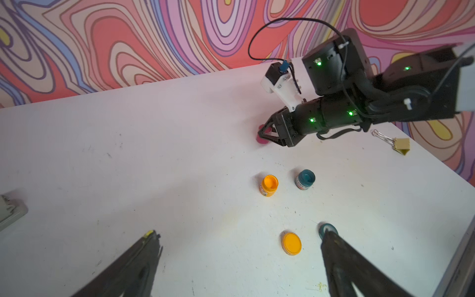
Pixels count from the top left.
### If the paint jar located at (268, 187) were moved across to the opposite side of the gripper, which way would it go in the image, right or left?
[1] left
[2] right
1

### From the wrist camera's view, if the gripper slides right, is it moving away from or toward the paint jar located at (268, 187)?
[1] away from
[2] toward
2

